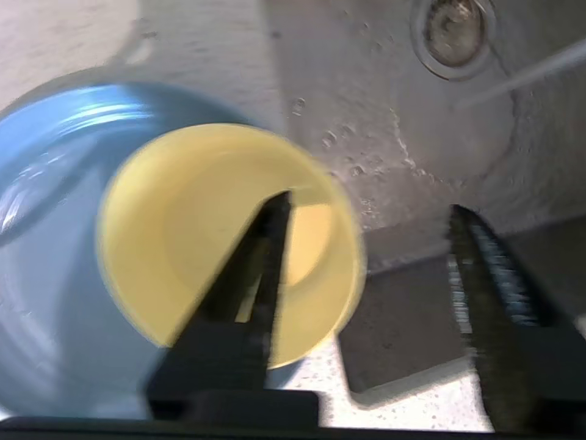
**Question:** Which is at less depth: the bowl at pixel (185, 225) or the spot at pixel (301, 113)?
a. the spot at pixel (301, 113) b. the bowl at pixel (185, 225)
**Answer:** b

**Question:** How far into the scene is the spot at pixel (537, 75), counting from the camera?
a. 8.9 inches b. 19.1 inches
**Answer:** b

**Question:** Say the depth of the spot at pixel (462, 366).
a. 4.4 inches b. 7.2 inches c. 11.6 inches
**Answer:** c

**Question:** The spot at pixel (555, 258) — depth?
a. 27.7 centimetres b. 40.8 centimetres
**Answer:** b

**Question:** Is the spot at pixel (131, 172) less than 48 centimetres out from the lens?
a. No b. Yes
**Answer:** b

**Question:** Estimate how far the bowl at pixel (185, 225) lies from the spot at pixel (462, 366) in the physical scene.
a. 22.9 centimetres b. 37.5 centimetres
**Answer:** a

